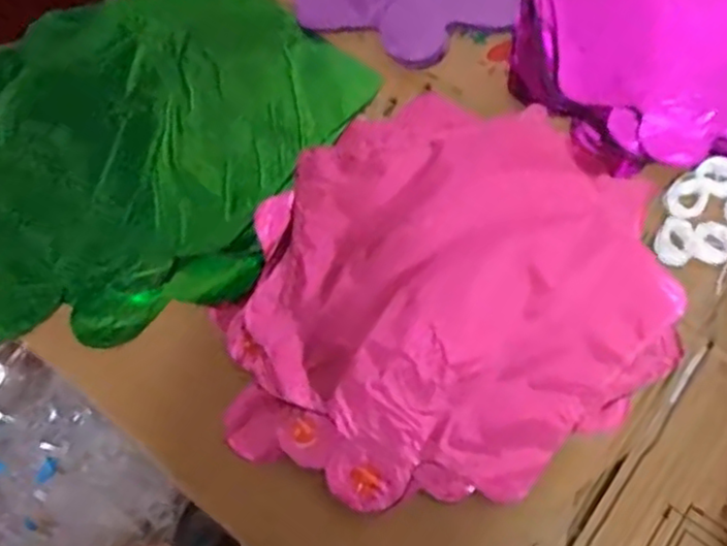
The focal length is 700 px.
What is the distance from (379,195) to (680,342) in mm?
198

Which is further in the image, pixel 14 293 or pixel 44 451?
pixel 44 451

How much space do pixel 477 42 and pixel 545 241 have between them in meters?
0.174

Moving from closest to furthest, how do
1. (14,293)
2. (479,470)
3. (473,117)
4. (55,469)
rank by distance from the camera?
(479,470), (14,293), (473,117), (55,469)

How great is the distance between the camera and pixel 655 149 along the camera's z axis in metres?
0.449

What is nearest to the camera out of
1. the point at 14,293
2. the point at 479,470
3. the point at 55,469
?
the point at 479,470

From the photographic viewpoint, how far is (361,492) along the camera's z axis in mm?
367

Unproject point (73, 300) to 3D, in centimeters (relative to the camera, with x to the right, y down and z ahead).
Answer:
(-17.6, 1.7, 43.3)

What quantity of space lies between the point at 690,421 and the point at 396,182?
0.222 meters

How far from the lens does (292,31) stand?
0.512m

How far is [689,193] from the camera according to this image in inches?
17.14

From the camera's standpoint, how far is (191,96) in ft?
1.597

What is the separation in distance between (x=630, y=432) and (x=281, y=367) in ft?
0.644

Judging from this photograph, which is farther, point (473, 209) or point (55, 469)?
point (55, 469)

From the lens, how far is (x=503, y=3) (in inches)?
20.18

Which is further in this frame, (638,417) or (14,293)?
(14,293)

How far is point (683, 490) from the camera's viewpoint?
0.365 m

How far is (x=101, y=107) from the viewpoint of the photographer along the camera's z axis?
19.30 inches

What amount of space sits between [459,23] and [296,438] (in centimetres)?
32.0

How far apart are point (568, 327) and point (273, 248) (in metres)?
0.182

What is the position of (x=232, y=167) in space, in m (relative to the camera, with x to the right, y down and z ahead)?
(-0.085, -0.069, 0.459)

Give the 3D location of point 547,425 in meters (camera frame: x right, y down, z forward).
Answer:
(0.100, 0.082, 0.377)

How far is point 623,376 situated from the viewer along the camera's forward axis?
38.4 centimetres
